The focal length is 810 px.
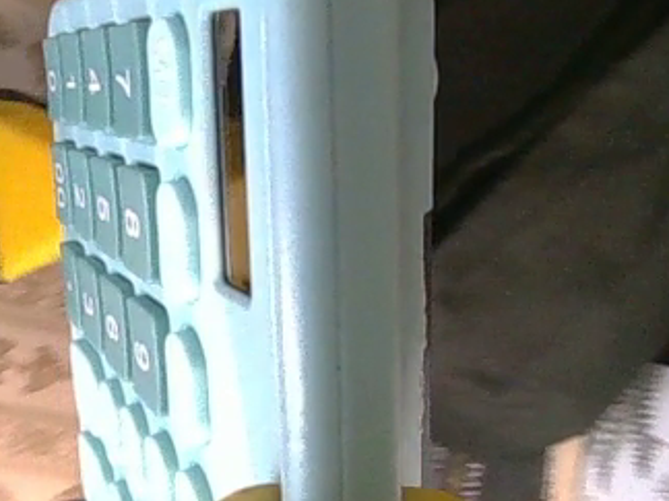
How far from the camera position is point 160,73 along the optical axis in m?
0.107

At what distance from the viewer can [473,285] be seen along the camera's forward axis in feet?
0.846

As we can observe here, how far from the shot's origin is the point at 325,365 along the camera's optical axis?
0.061 metres

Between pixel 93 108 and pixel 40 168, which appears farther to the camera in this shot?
pixel 40 168

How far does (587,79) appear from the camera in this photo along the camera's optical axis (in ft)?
0.751

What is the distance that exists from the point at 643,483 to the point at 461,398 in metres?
0.077

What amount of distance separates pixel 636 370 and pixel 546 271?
0.062m

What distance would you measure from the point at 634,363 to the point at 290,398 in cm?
25.2

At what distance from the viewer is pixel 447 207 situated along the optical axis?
0.802 ft

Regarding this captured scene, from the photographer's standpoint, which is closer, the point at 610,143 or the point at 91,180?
the point at 91,180

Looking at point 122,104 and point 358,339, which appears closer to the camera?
point 358,339

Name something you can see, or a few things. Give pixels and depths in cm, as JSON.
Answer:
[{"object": "calculator", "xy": [283, 246], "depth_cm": 6.1}]

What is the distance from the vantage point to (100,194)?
14.3cm

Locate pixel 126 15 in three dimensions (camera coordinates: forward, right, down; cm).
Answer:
(12.0, -3.1, -3.5)

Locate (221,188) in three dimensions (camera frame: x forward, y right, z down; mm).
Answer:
(95, -13, -7)

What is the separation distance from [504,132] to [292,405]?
0.187 metres

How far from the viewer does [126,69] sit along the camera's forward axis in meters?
0.120

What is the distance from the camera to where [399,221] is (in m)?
0.063
